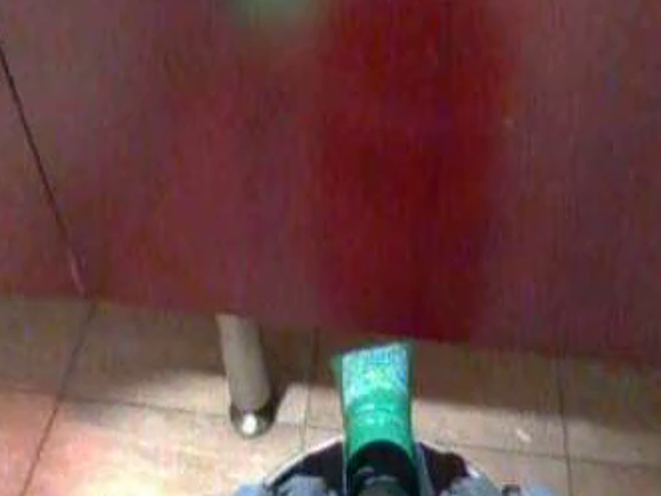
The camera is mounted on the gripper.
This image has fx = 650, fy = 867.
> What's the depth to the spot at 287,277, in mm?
Close to 564 millimeters.
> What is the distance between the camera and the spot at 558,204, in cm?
Somewhere near 47.9 centimeters.
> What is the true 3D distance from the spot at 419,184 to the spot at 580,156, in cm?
About 11.6 centimeters, straight-line.
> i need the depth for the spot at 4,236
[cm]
Looks like 58.4 centimeters.
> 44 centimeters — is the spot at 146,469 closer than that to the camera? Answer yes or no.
no
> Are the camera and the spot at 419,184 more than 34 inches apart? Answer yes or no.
no
